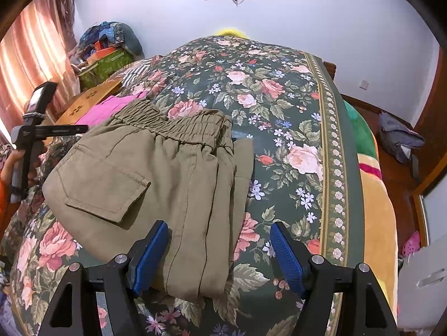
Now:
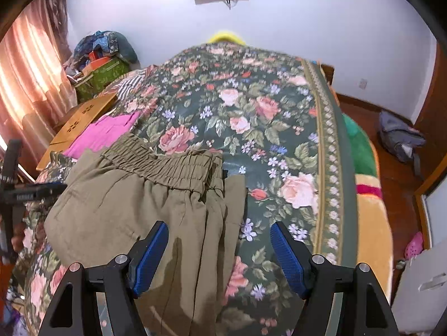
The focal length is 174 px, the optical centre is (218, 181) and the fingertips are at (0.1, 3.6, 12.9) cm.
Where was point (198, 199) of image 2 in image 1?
[210, 152]
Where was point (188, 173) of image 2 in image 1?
[200, 129]
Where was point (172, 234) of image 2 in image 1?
[182, 183]
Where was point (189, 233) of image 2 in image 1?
[200, 181]
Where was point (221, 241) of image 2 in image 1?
[231, 193]
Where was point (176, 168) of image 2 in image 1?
[188, 126]
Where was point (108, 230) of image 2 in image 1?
[115, 177]
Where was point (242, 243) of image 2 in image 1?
[251, 201]
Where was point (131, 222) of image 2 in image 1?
[141, 169]
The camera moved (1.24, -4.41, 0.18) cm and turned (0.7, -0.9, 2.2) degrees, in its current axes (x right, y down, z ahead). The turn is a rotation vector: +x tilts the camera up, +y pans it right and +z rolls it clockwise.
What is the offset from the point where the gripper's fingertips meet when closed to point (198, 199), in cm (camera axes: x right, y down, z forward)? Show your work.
Match in image 1: (210, 152)
Lens distortion: small
Corrected for the turn = (210, 152) rotated by (-0.7, 0.9, -2.2) degrees = (212, 154)
Parallax in y = 154 - 199 = -45 px
Pixels from centre = 154 - 181 = -27 px
Depth = (focal length × move down - pixels from centre × move ahead) / parallax = (174 × (-4.41) - (-27) × 0.18) / (-45) = (-767.34 - (-4.86)) / (-45) = -762.48 / (-45) = 16.9 cm
Right of the camera = (x - centre x) × depth / focal length = (198 - 218) × 16.9 / 174 = -1.9 cm
Down from the camera = (y - centre y) × depth / focal length = (199 - 181) × 16.9 / 174 = 1.7 cm
Offset = (right, down, depth) - fingertips = (-1.9, 1.7, 16.9) - (0.1, 3.6, 12.9) = (-2.0, -1.9, 4.0) cm
If I closed now, would that point be between the fingertips? no
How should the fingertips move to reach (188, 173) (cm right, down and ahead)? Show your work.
Match in image 1: (200, 129)
Lens distortion: small
Corrected for the turn = (200, 129) rotated by (-0.7, 0.9, -2.2) degrees = (201, 132)
Parallax in y = 132 - 173 = -41 px
Pixels from centre = 132 - 181 = -49 px
Depth = (focal length × move down - pixels from centre × move ahead) / parallax = (174 × (-4.41) - (-49) × 0.18) / (-41) = (-767.34 - (-8.82)) / (-41) = -758.52 / (-41) = 18.5 cm
Right of the camera = (x - centre x) × depth / focal length = (188 - 218) × 18.5 / 174 = -3.2 cm
Down from the camera = (y - centre y) × depth / focal length = (173 - 181) × 18.5 / 174 = -0.9 cm
Offset = (right, down, depth) - fingertips = (-3.2, -0.9, 18.5) - (0.1, 3.6, 12.9) = (-3.3, -4.5, 5.6) cm
If I closed now, would that point be between the fingertips? no
